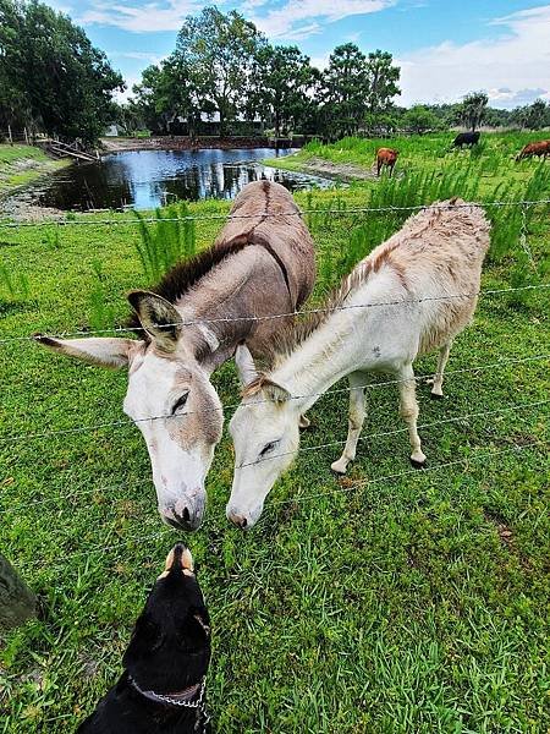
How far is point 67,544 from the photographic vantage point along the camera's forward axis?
251 centimetres

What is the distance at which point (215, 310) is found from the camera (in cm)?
249

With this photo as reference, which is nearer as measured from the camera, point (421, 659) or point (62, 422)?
point (421, 659)

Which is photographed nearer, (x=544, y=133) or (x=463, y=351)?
(x=463, y=351)

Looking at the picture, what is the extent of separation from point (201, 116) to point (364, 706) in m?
61.5

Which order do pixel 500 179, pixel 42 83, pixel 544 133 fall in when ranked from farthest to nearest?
1. pixel 42 83
2. pixel 544 133
3. pixel 500 179

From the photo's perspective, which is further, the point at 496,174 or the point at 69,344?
the point at 496,174

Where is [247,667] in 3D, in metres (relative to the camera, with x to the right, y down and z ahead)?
(-0.13, 1.45, 1.93)

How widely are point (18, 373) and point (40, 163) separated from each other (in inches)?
1134

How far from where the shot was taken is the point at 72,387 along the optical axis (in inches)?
155

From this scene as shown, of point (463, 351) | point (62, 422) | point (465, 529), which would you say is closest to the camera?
point (465, 529)

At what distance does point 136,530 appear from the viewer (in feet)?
8.54

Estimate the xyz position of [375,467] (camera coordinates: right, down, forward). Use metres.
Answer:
(0.78, 0.78, 3.08)

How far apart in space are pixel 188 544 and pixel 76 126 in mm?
42259

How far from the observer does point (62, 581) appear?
2.27 meters

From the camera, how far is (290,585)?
7.48 ft

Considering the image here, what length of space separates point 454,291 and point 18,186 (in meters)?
21.2

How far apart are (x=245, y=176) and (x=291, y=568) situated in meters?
23.5

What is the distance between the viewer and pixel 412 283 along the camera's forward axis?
2.74m

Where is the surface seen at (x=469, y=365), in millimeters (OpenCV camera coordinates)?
(2077, -20, 4246)

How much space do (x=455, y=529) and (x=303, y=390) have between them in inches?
55.1

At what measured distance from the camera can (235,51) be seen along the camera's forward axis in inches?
1994

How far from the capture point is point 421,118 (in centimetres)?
4856
